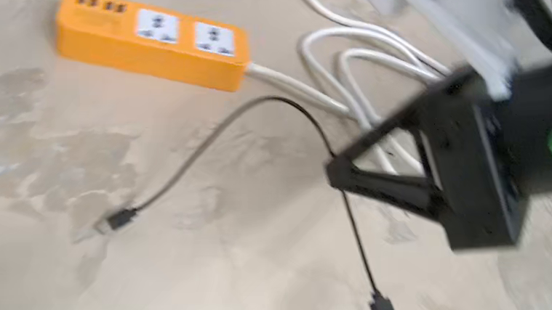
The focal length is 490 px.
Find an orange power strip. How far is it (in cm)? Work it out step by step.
Position in the image: (116, 33)
Edges: (56, 19), (247, 64)
Apparent size = √((247 - 56)² + (64 - 19)²) = 196 px
Real size ≈ 15.3 cm
Distance from the camera = focal length · real size / apparent size = 490 · 15.3 / 196 = 38.2 cm
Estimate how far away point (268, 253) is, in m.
0.34
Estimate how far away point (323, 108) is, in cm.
45.2
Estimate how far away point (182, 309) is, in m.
0.30
